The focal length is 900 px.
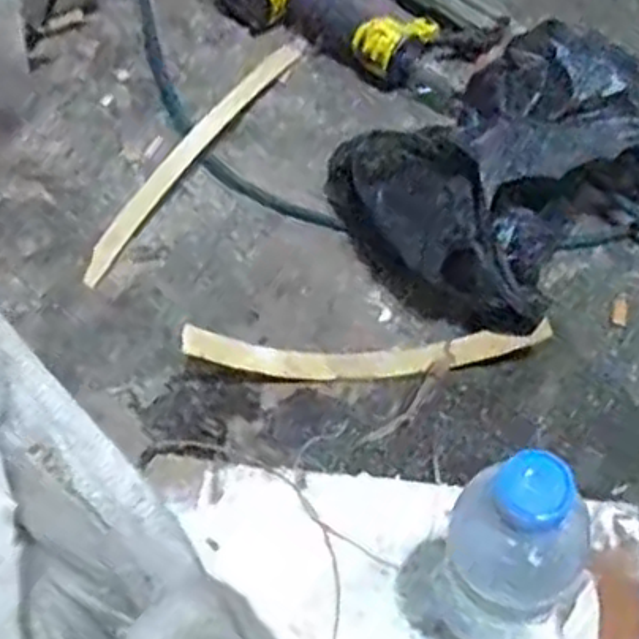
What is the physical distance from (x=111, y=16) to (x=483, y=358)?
0.497 m

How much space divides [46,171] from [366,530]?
1.364ft

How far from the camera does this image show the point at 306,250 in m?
0.727

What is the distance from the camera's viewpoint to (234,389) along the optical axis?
0.664 metres

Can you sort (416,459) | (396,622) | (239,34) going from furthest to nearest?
1. (239,34)
2. (416,459)
3. (396,622)

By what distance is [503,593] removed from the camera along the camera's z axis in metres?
0.403

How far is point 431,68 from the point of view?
31.81 inches

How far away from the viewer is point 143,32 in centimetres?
85.9

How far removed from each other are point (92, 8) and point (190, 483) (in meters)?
0.494

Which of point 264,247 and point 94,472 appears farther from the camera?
point 264,247

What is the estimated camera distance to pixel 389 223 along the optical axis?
0.656 metres

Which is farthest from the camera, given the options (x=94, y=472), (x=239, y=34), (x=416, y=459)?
(x=239, y=34)

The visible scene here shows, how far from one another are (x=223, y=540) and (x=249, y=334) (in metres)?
0.164

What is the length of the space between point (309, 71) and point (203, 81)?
9.9cm

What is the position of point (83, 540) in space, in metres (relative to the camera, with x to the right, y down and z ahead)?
(-0.052, 0.049, 0.199)

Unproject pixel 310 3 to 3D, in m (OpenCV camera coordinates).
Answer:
(-0.008, -0.293, 0.849)

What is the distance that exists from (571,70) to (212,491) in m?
0.412

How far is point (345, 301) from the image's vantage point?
0.705 m

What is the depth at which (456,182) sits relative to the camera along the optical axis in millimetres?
621

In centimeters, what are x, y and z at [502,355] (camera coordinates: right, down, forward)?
(13.2, 2.6, 64.3)

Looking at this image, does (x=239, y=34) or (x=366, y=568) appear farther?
(x=239, y=34)

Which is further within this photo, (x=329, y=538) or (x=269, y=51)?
(x=269, y=51)

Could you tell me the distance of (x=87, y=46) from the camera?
0.853 metres
